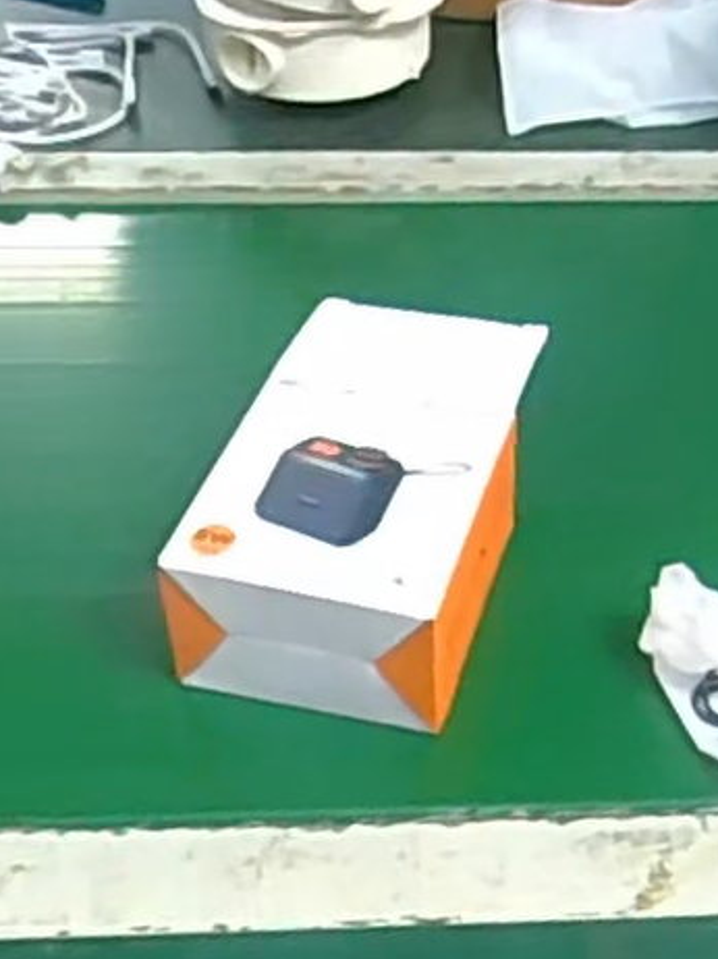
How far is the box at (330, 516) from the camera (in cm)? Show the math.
Edges: (382, 305), (303, 710)
Actual size ≈ 15.7 cm
Apparent size = √((382 - 303)² + (710 - 305)²) = 413 px
Focal length ≈ 1450 px
Depth = focal length · actual size / apparent size = 1450 · 15.7 / 413 = 55.1 cm
